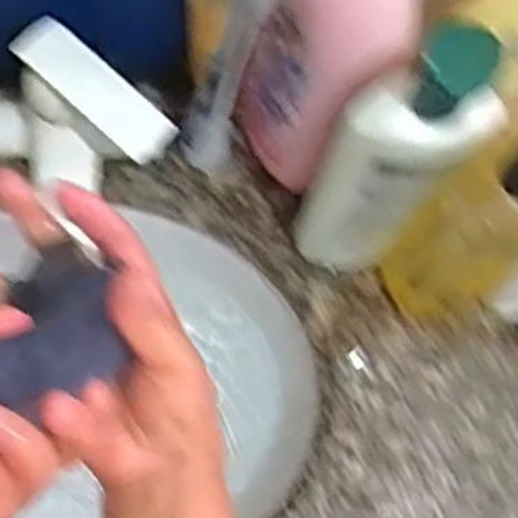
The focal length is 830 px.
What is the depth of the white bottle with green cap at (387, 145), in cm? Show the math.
Edges: (499, 39), (298, 251)
True span ~ 17.5 cm
Span in pixels = sqrt((499 - 298)**2 + (251 - 39)**2) = 292 px
Depth = focal length * true span / span in pixels = 830 * 17.5 / 292 = 49.7 cm
